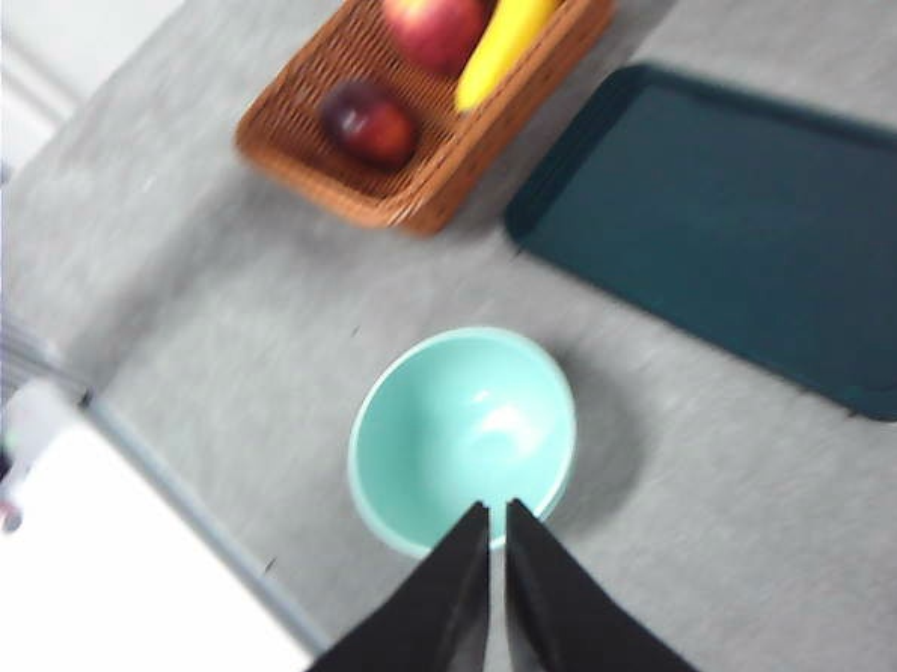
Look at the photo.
Tell me whether the jaws would still fall short of the plum at (371, 124) once pushed 800 mm along their axis. Format: JSON -> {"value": false}
In the wrist camera image, what side-to-side and up-down translation aligns the tool tip with the tray at (756, 226)? Answer in mm. Format: JSON Count left and down as positive. -> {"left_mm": -150, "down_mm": -2}
The apple at (437, 32): how do the jaws need to move on all three axes to get there? Answer in mm. Format: JSON Count left and down and forward as positive. -> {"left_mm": 40, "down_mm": -114, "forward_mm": 433}
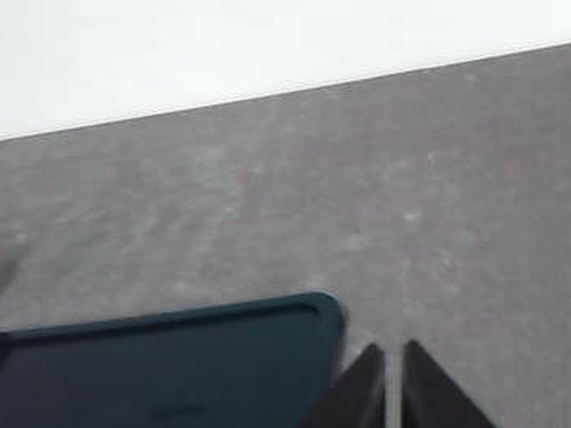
Tell me whether the jaws would still fall short of the dark tray at (105, 427) once pushed 300 mm along their axis. Format: JSON -> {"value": false}
In the wrist camera image, what side-to-side and up-down translation aligns the tool tip with the dark tray at (105, 427)? Answer in mm. Format: JSON Count left and down as positive. -> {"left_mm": 153, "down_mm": 187}
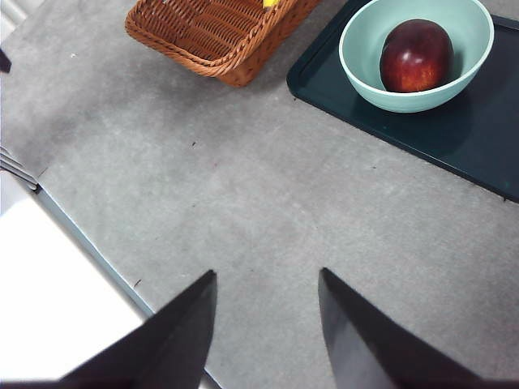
Tell me whether the jaws would still fall short of the plum at (416, 55) once pushed 100 mm along their axis. Format: JSON -> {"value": true}
In the wrist camera image, what side-to-side and up-down translation aligns the tool tip with the plum at (416, 55)? Answer in mm. Format: JSON Positive means left and down. -> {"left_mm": -122, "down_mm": -69}
